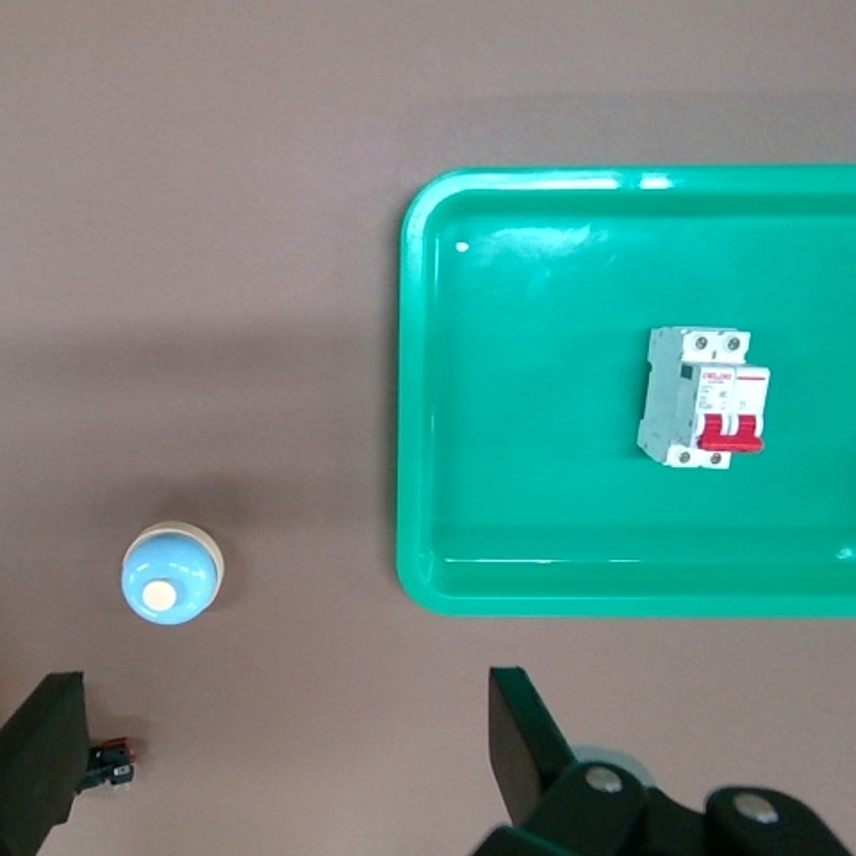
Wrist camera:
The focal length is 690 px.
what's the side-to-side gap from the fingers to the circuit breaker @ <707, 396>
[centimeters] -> Right 21 cm
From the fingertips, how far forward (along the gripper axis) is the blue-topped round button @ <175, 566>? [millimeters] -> About 255 mm
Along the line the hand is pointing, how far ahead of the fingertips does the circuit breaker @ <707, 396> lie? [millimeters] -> About 197 mm
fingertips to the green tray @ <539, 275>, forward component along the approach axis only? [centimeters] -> About 26 cm
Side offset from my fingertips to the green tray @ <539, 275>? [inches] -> Right 5 in
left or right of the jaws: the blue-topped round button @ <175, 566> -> Left
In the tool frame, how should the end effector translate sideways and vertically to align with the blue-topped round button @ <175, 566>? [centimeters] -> Left 8 cm, down 5 cm
